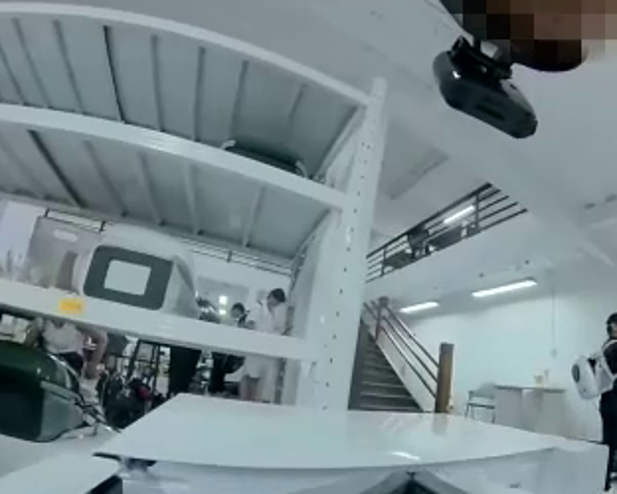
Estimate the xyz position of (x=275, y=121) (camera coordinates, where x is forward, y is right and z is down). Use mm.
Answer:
(1215, -138, -486)

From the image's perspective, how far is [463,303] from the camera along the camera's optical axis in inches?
176.31

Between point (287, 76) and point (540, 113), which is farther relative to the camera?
point (540, 113)

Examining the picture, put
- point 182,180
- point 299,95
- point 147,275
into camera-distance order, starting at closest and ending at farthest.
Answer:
point 147,275
point 182,180
point 299,95

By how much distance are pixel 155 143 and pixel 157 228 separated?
577mm

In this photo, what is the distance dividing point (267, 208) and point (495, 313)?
4.247 metres

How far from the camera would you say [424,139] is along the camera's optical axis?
1977 millimetres

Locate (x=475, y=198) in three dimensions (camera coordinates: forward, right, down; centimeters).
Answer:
(386.1, 228.6, -79.7)

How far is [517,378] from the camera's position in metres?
3.104

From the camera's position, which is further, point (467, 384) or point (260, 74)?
point (467, 384)

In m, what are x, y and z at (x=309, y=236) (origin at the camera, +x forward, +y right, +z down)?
(1.122, 0.003, -0.039)

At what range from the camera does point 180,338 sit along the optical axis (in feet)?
2.049

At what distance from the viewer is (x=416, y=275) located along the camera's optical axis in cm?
473.2

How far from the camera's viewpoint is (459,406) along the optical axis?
3.708 metres

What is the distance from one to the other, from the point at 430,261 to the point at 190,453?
453.9 cm

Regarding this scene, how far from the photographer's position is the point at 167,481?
12.4 cm

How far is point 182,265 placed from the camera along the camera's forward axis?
854 millimetres

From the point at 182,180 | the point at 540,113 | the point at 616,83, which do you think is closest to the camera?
the point at 182,180

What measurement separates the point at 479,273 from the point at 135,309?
456.5 centimetres

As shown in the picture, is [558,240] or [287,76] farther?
[558,240]

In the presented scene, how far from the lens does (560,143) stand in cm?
179.5

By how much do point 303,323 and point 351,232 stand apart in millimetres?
393

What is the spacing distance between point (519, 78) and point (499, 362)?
145.00 inches
